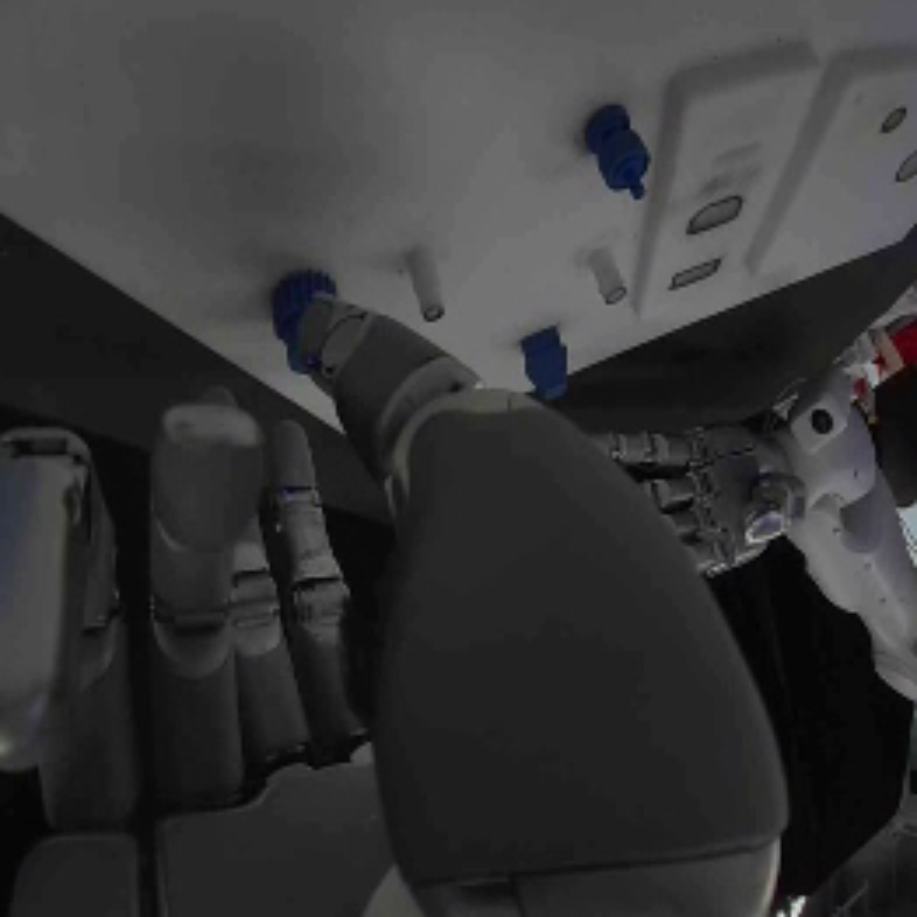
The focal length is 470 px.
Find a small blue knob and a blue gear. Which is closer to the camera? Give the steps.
Small blue knob: pixel (624, 159), depth ≈ 10.6 cm
Blue gear: pixel (292, 299), depth ≈ 13.4 cm
Comparison: 10.6 < 13.4
Answer: small blue knob
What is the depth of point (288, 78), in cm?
8.4
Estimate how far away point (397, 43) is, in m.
0.083
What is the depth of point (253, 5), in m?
0.068
